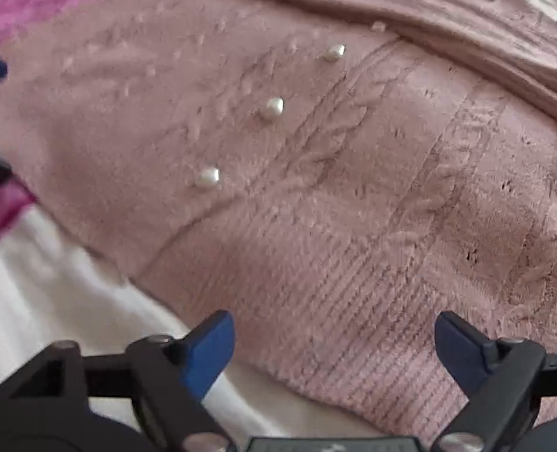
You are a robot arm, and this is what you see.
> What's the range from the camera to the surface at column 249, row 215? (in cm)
21.0 centimeters.
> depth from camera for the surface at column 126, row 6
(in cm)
33.1 centimeters.
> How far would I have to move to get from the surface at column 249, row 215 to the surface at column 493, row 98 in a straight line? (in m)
0.191 meters.
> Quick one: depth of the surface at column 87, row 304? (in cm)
18.6 centimeters.
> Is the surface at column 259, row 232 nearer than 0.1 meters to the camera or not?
No.
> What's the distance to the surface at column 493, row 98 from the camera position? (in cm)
26.8 centimeters.
